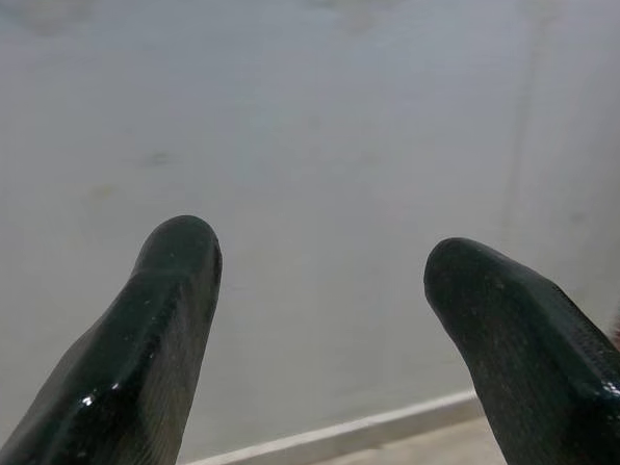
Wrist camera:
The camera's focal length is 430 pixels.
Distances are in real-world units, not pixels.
Any idea how far pixel 413,453 is from pixel 207,302?
=> Around 90.5 centimetres.
Say which is nearer to the lens: pixel 527,120 or pixel 413,453.
=> That's pixel 527,120.
Next: pixel 207,302 or pixel 431,417, which is closer to the camera?
=> Should be pixel 207,302.
What distance separates pixel 603,173 from pixel 527,120?
=> They're about 24.7 centimetres apart.
Estimate depth: pixel 467,462.
=> About 82.1 centimetres.
How far is it from pixel 339,421 over to pixel 431,417?
=> It comes to 20.1 centimetres.
How far away from the viewer does pixel 603,173 sit?
=> The camera is 75.5 centimetres from pixel 603,173.
What depth does the camera see pixel 339,421 at?
=> Maybe 83.2 centimetres.
